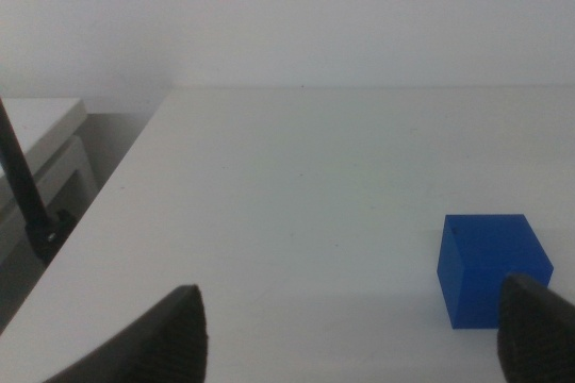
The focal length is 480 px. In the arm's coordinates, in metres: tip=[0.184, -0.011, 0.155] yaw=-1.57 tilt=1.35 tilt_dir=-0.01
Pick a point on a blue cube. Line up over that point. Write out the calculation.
Blue cube: pixel (494, 269)
Going straight down, the gripper lands: below the image
Gap right in the image ≈ 0.083 m
Gap up in the image ≈ 0.116 m
Image right, in the arm's axes = (cos(yaw), sin(yaw)) = (cos(-1.57), sin(-1.57)) = (0.001, -1.000)
Image up, in the arm's axes = (-sin(yaw), cos(yaw)) = (1.000, 0.001)
Move = gap right * image right + gap up * image up = 0.083 * (0.001, -1.000) + 0.116 * (1.000, 0.001) = (0.116, -0.083) m
Target = tip + move = (0.184, -0.011) + (0.116, -0.083) = (0.300, -0.094) m
Distance to move = sqrt(0.116^2 + (-0.083)^2) = 0.143 m
Already lined up (within 0.02 m)? 0.143 >= 0.02, so no
